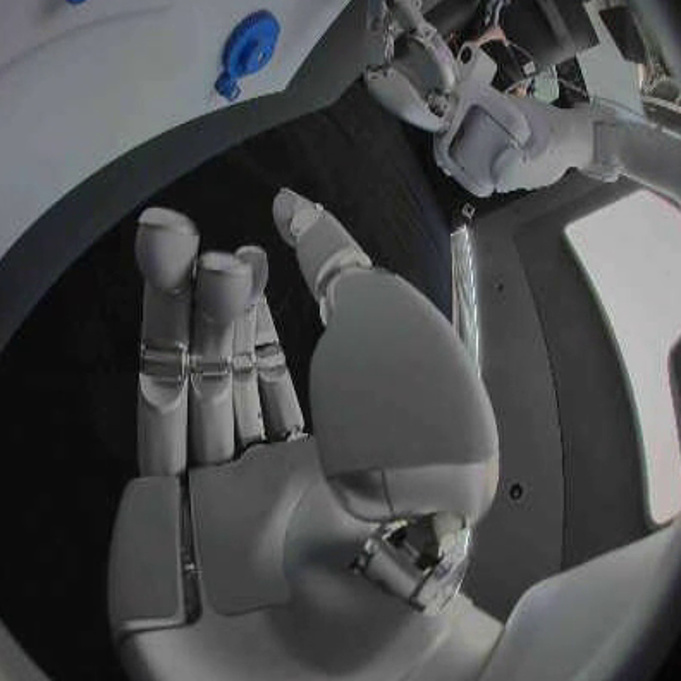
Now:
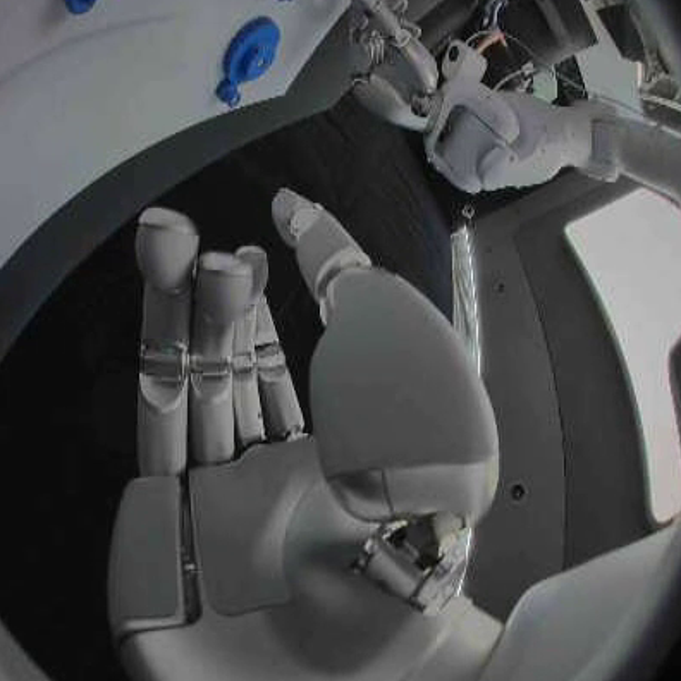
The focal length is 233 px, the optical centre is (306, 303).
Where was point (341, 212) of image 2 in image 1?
[342, 211]
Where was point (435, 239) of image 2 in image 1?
[436, 239]
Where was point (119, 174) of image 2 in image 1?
[116, 169]
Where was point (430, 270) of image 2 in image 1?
[431, 270]
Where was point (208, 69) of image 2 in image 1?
[207, 63]
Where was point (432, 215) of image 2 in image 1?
[432, 215]
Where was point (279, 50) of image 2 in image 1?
[279, 44]
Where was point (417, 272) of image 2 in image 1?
[417, 272]
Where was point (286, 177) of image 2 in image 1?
[287, 176]
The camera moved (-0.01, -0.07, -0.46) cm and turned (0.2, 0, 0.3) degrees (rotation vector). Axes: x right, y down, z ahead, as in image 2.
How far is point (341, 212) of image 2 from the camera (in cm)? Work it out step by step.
In image 1: (342, 211)
Lens distortion: too large to triangulate
Depth by eye ~ 123.6 cm
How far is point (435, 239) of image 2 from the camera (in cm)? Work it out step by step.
In image 1: (436, 239)
Lens distortion: too large to triangulate
Depth by eye ~ 231.5 cm
